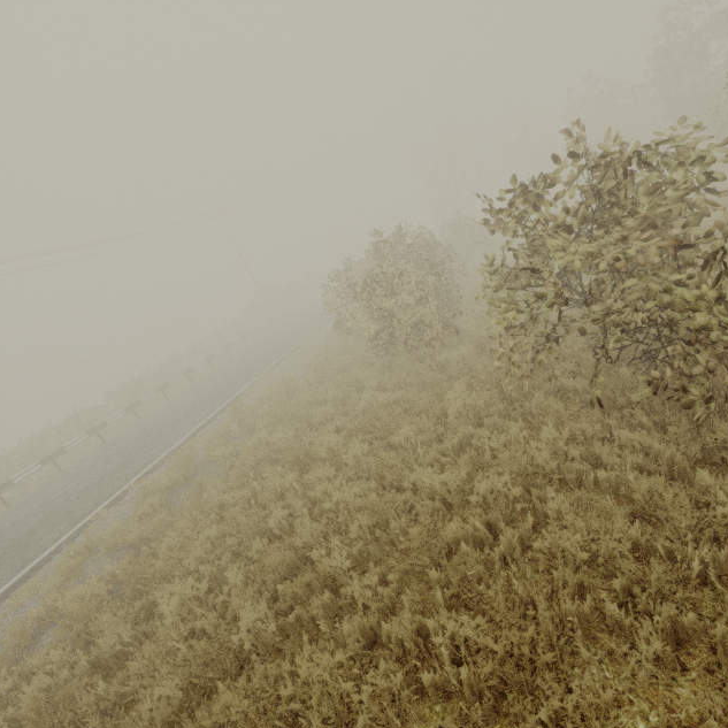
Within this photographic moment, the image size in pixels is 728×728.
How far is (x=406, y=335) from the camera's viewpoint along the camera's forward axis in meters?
9.70

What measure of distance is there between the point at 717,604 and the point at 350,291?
12909 mm

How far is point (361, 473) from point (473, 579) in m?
2.89

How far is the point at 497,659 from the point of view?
3.20 metres

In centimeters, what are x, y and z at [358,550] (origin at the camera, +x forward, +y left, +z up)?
(488, 8, -246)

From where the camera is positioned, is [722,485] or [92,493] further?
[92,493]

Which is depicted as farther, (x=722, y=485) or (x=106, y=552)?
(x=106, y=552)

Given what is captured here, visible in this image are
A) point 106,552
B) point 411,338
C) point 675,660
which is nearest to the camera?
point 675,660

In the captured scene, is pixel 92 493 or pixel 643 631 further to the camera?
pixel 92 493

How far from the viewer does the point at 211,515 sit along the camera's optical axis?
7.19m

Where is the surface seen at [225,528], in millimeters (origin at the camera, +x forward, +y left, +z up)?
(6498, 2433, -2896)

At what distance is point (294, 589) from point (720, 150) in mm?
7004

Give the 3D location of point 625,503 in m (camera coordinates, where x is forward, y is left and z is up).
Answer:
(4.16, -2.95, -1.57)

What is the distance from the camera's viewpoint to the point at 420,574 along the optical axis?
174 inches

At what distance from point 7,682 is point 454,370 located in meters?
8.57

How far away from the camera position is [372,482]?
5.75 m

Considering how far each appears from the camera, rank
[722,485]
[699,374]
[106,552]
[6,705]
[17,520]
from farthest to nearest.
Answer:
[17,520] → [106,552] → [6,705] → [699,374] → [722,485]

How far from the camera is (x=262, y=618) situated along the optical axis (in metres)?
4.35

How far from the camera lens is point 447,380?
879 centimetres

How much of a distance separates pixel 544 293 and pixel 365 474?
3923mm

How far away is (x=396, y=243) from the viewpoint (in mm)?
12099

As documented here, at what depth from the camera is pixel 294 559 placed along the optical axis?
514 centimetres

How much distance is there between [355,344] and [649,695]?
12430 mm
